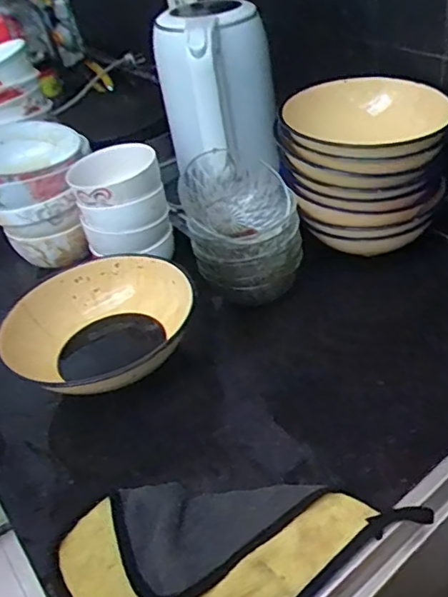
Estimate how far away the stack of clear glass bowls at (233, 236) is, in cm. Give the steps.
Endpoints: (228, 150), (229, 300)
True span ≈ 17.2 cm
Span in pixels = √((229 − 228)² + (300 − 150)²) = 150 px
Focal length ≈ 570 px
Distance from the camera = focal length × true span / span in pixels = 570 × 17.2 / 150 = 65.4 cm
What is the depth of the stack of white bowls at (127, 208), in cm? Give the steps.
Endpoints: (119, 144), (119, 255)
True span ≈ 13.5 cm
Span in pixels = 255 − 144 = 111 px
Distance from the camera = focal length × true span / span in pixels = 570 × 13.5 / 111 = 69.3 cm
